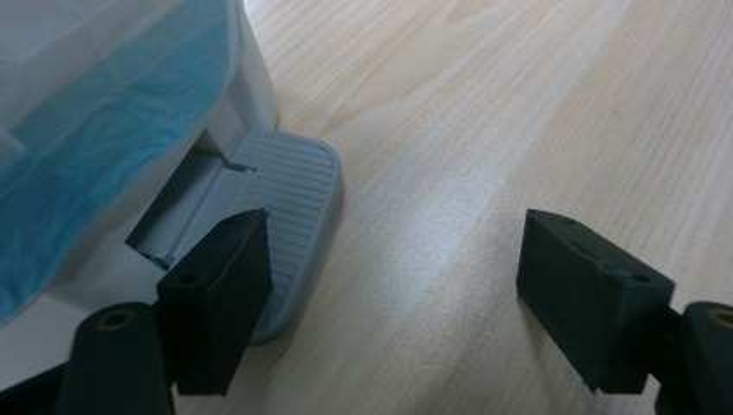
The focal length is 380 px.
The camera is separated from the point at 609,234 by 11.2 centimetres.
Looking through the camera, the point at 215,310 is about 6.9 centimetres away.
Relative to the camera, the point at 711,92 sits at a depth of 13.5 centimetres.
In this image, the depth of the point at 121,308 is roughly 6.7 centimetres.
